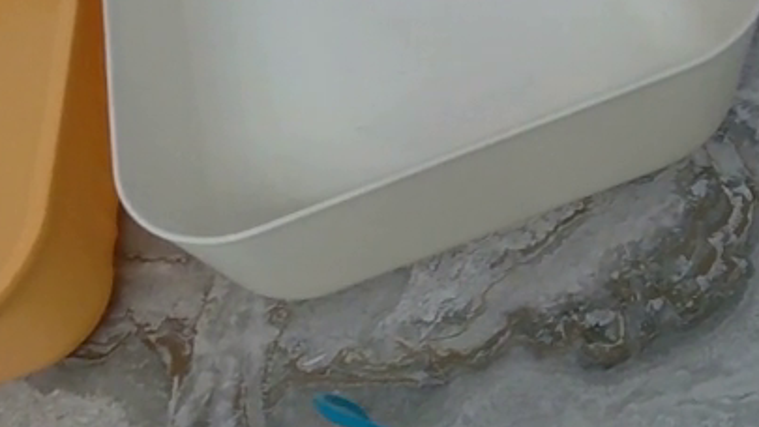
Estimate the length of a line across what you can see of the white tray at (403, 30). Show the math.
True span ≈ 25.1 cm
Edges: (109, 52), (743, 52)
Span in the image = 743 - 109 = 634 px
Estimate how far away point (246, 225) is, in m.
0.332
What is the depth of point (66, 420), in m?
0.316
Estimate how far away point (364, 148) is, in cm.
34.7
